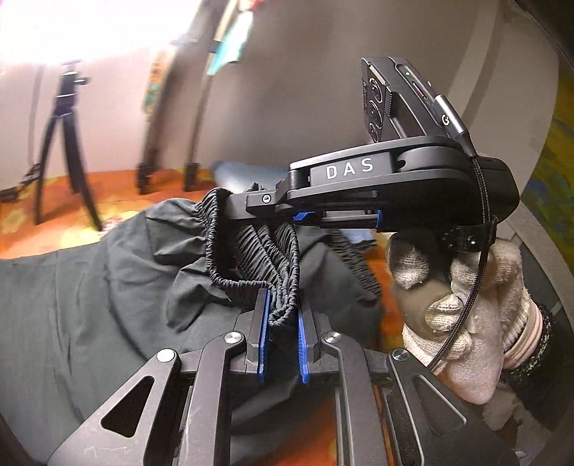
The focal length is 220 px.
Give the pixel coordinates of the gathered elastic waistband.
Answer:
(251, 258)

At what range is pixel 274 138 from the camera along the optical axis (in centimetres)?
45.0

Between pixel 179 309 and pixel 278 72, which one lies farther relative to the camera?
pixel 278 72

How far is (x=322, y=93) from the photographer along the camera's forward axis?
433mm

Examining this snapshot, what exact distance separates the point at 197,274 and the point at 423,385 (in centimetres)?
14.4

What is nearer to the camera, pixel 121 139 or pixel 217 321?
pixel 217 321

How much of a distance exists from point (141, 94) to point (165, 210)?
0.875 feet

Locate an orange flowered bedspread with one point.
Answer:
(118, 194)

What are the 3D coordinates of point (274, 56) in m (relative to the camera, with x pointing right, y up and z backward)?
(-0.019, 0.350, -0.323)

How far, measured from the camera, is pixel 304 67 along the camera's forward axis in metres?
0.37

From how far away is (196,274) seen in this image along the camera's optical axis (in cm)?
14.4

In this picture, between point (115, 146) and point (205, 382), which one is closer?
point (205, 382)

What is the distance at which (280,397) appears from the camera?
113mm

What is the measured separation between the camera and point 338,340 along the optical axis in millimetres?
73

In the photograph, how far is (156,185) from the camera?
0.32m

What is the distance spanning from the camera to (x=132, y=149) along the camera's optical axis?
308 mm

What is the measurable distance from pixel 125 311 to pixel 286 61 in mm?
479

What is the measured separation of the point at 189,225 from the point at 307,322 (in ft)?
0.38

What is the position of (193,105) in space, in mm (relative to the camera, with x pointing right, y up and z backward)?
(-158, 226, -310)
